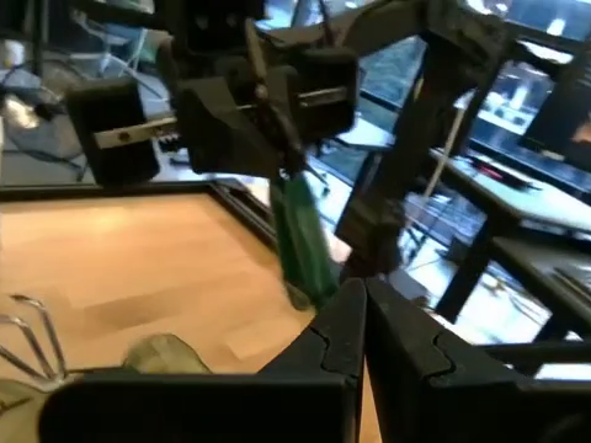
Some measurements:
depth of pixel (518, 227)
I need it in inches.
37.6

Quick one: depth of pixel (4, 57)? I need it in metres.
3.077

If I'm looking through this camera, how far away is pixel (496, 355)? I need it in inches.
17.1

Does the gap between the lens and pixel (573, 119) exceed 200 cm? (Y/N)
N

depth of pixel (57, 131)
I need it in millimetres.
2536

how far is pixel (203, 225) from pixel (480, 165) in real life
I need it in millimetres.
907

